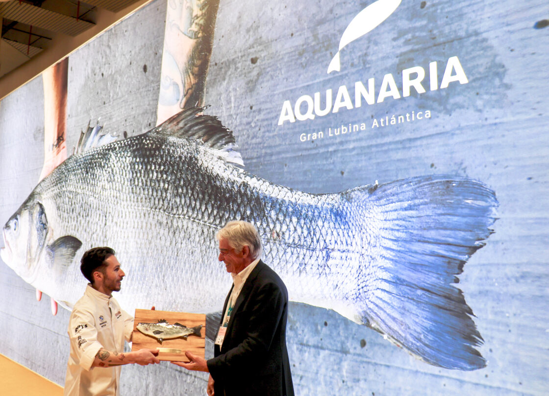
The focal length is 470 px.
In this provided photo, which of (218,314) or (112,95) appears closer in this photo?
(218,314)

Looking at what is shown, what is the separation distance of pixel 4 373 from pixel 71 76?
271cm

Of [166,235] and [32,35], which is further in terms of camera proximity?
[32,35]

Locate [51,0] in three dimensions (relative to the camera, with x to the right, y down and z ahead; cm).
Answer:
(-234, -208, 495)

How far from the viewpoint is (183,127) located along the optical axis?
284cm

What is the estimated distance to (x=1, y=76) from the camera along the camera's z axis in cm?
690

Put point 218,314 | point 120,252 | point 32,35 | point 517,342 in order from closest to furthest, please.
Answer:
point 517,342 → point 218,314 → point 120,252 → point 32,35

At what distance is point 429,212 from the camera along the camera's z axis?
1.78m

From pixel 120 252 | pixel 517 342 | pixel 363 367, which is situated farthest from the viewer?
pixel 120 252

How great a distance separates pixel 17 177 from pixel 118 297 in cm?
247

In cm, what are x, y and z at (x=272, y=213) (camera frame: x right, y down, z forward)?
(-1, 8, 229)

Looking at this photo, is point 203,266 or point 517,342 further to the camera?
point 203,266

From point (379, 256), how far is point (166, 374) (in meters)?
1.66

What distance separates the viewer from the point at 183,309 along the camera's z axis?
2713 millimetres

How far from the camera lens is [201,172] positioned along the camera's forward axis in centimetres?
273

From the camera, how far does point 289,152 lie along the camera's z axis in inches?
90.8

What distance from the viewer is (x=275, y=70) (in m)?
2.42

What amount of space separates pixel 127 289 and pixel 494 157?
2447 millimetres

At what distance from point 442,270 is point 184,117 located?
1.80m

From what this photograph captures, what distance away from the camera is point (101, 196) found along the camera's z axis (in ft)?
11.2

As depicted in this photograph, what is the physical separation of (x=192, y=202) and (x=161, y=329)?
3.45 feet

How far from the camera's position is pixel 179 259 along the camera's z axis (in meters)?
2.77

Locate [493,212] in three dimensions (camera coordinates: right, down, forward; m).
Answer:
(0.76, 0.05, 1.63)
